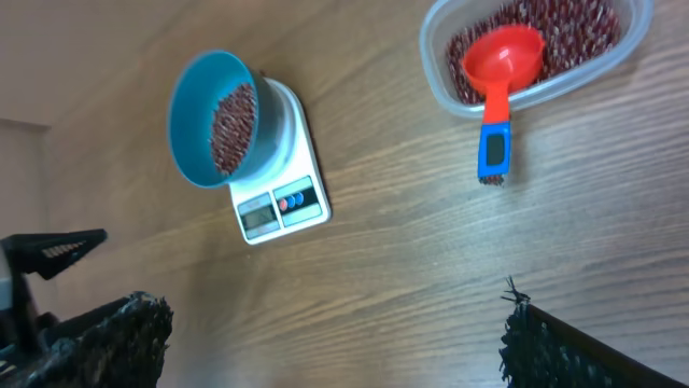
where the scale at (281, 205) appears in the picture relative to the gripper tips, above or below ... above
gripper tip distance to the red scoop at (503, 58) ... 31.1 centimeters
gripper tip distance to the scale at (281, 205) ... 38.9 centimeters
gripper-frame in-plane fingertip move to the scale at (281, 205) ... left 8.4 centimeters, then down 14.2 centimeters
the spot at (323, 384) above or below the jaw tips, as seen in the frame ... below
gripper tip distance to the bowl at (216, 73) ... 44.5 centimeters
